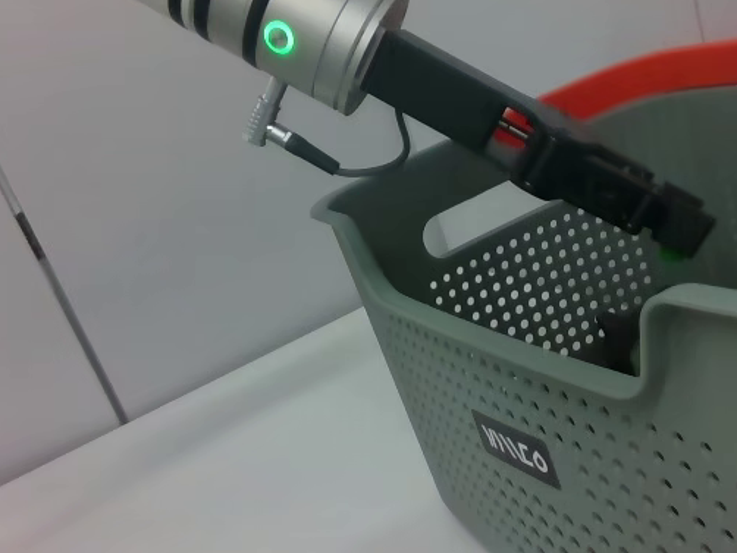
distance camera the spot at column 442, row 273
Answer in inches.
I'd say 21.0 in.
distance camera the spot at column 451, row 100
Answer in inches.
I'd say 14.4 in.
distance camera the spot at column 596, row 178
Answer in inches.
I'd say 14.3 in.
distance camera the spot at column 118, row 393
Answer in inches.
I'd say 33.7 in.
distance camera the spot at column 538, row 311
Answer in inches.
I'd say 22.1 in.
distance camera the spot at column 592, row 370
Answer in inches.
I'd say 11.0 in.
